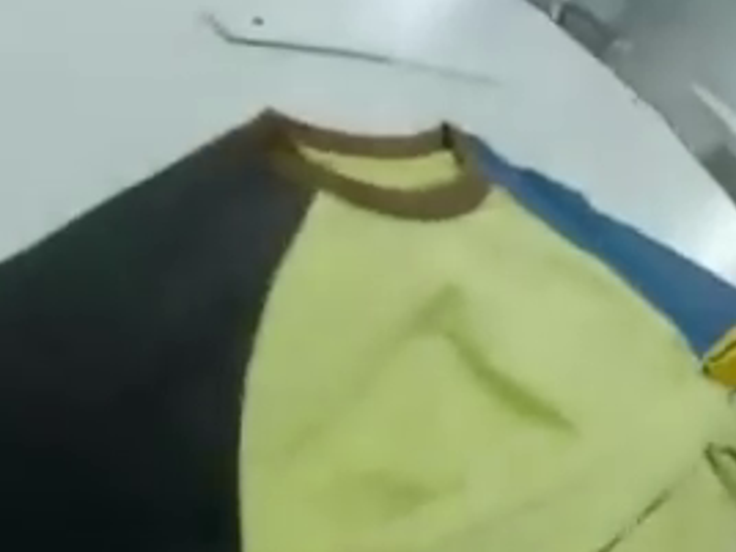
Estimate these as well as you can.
1. Which has the larger depth value, the surface at [311, 89] or the garment located at [438, 435]?
the surface at [311, 89]
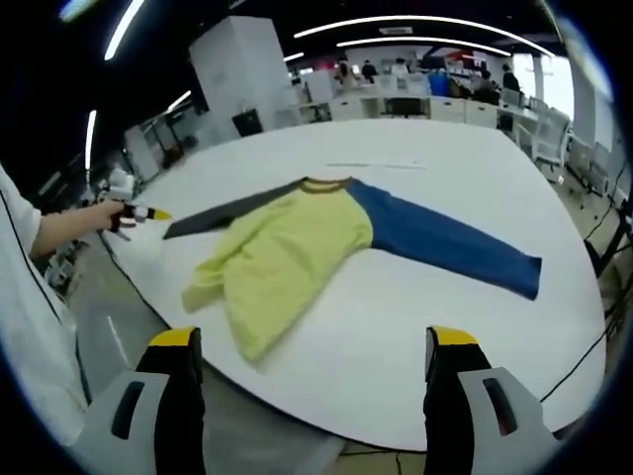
2. Which has the larger depth value, the surface at [295, 364] or the white pillar located at [247, 69]?
the white pillar located at [247, 69]
